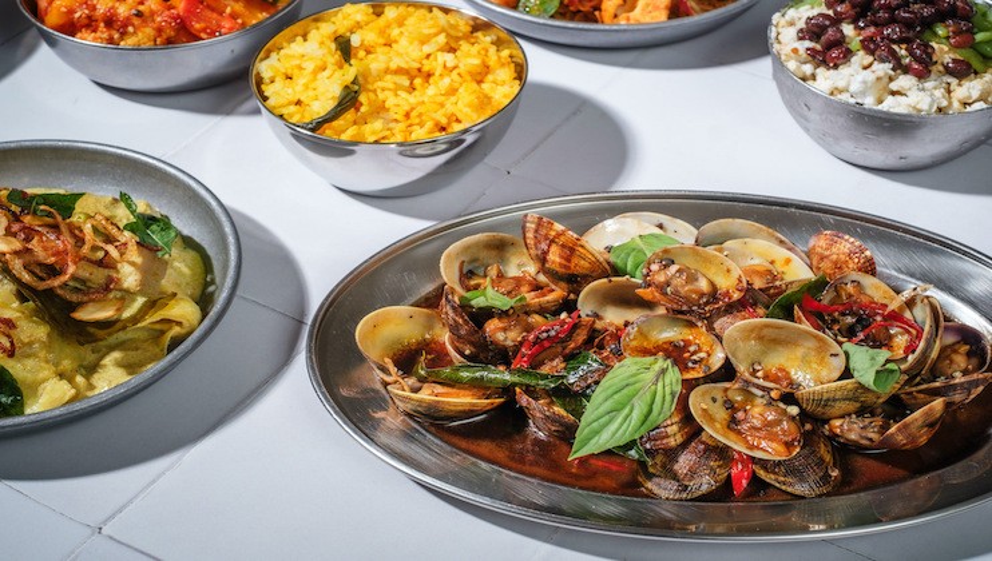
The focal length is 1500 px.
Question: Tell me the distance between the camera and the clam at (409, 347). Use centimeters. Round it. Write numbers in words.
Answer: fifty-five centimetres

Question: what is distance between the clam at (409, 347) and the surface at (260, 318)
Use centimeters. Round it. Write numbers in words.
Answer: eight centimetres

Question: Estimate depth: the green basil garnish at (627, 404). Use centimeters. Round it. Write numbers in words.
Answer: forty-nine centimetres

